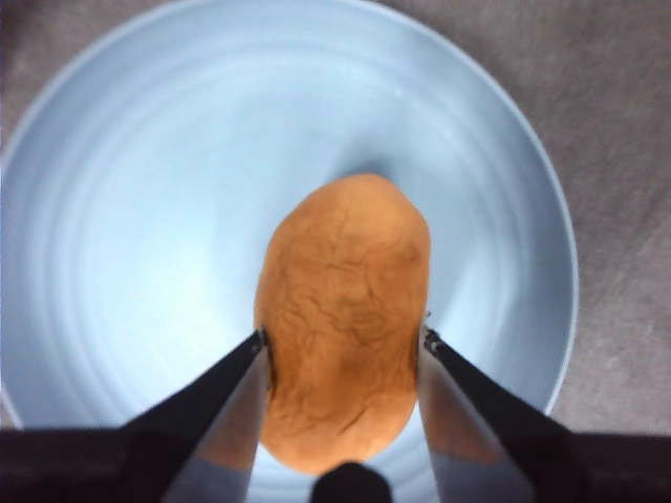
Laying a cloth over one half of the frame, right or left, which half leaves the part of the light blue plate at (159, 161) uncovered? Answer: right
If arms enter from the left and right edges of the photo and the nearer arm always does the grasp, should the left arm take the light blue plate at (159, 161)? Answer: yes
